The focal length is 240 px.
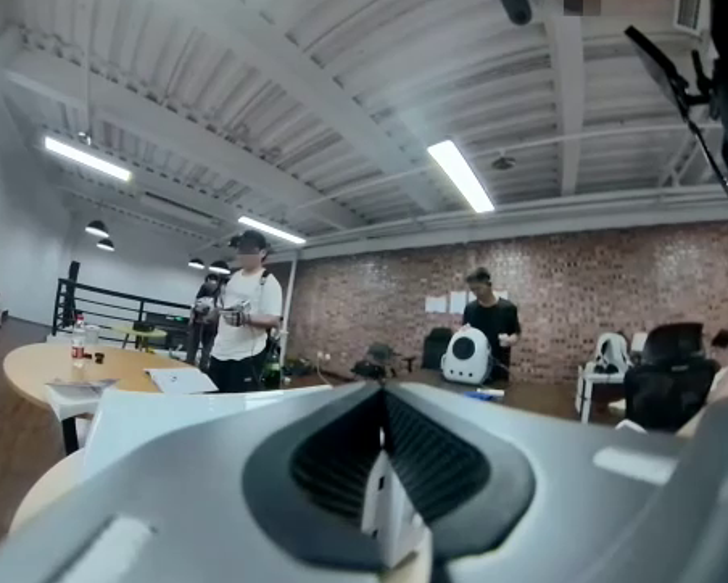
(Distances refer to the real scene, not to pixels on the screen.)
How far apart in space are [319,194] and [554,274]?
11.129 ft

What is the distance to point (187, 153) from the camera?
80.63 inches

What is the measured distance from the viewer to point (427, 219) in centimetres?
309.8

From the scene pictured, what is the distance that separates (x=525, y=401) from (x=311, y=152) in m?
3.028

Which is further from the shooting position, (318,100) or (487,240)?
(487,240)

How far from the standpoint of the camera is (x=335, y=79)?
1.510m

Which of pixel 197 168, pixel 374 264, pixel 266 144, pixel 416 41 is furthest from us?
pixel 374 264

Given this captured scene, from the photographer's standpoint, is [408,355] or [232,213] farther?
[232,213]

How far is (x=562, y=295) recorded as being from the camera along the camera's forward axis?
2370 mm

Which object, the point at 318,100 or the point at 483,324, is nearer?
the point at 318,100

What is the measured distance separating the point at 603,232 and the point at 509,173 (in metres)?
1.391

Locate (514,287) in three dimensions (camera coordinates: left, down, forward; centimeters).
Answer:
(-188.2, -2.0, 273.8)

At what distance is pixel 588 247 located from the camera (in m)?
2.214

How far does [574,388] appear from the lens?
7.058 ft

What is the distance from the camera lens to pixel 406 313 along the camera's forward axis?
11.923 feet

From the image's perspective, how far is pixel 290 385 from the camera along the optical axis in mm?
3496

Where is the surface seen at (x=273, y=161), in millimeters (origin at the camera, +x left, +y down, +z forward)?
(1178, -1624, 2738)

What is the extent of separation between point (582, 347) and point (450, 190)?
8.357 ft

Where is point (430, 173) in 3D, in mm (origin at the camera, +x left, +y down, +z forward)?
(-801, -1421, 2644)

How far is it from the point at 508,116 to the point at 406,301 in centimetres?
272.7

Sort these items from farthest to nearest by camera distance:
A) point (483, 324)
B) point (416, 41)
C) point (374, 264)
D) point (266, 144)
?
point (374, 264)
point (266, 144)
point (483, 324)
point (416, 41)

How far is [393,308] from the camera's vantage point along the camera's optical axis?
3.775m

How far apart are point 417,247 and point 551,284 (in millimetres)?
1966
